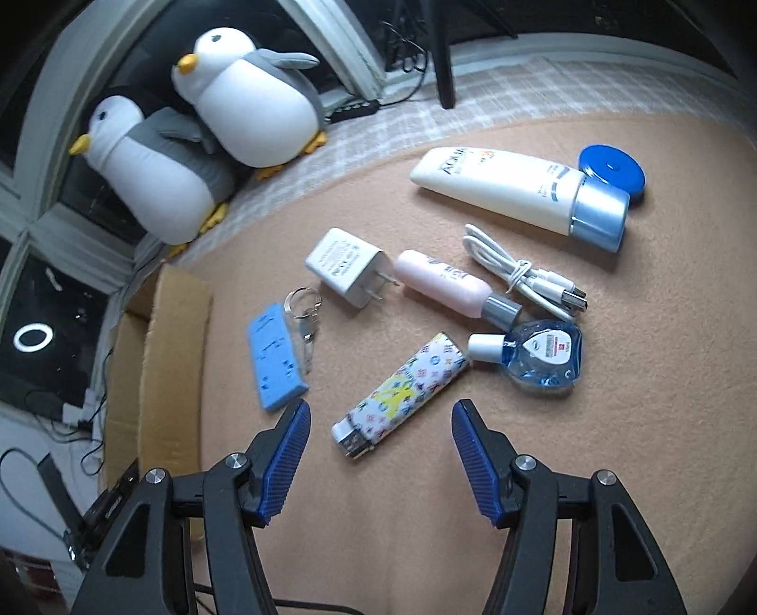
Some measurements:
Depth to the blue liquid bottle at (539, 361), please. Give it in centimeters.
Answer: 11.6 centimeters
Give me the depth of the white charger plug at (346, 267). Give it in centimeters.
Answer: 17.2 centimeters
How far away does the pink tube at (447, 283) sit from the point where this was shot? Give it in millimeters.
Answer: 144 millimeters
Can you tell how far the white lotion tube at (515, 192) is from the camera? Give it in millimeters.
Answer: 138 millimeters
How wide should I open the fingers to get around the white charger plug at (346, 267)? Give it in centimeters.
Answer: 3.6 centimeters
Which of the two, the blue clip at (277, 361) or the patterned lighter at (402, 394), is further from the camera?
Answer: The blue clip
